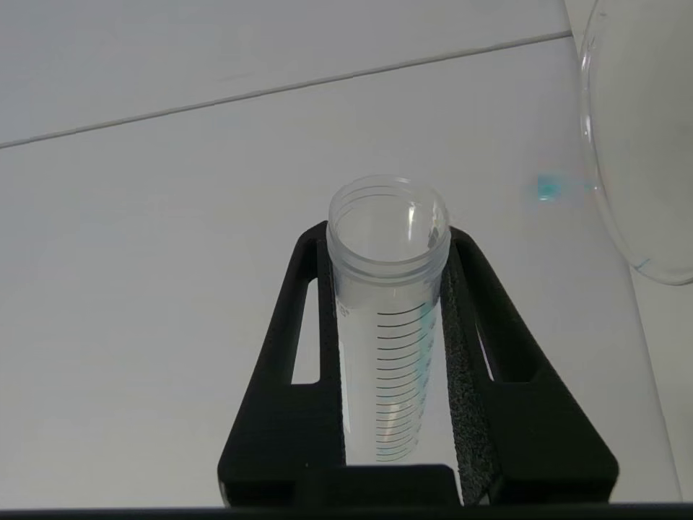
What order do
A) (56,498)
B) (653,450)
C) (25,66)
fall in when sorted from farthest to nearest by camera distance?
(25,66)
(56,498)
(653,450)

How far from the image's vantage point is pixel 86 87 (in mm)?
428

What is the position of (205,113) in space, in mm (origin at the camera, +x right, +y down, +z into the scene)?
(-126, -132, 415)

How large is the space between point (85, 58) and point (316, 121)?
0.230 metres

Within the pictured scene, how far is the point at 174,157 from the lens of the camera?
414 mm

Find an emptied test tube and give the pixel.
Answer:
[388,289]

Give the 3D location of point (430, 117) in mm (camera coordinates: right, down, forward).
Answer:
(72, -122, 397)

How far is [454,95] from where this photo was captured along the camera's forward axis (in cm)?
39.7

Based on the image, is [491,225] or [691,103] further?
[491,225]

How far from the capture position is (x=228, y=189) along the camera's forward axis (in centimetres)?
40.6

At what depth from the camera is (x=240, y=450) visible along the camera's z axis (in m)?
0.068

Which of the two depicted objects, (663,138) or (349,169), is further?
(349,169)

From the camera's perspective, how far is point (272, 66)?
0.412 metres

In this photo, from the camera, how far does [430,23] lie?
15.90 inches

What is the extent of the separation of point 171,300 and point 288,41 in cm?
25.1

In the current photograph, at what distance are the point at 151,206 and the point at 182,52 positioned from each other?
0.144 m

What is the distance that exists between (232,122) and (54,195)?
0.178m

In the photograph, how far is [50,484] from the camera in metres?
0.394
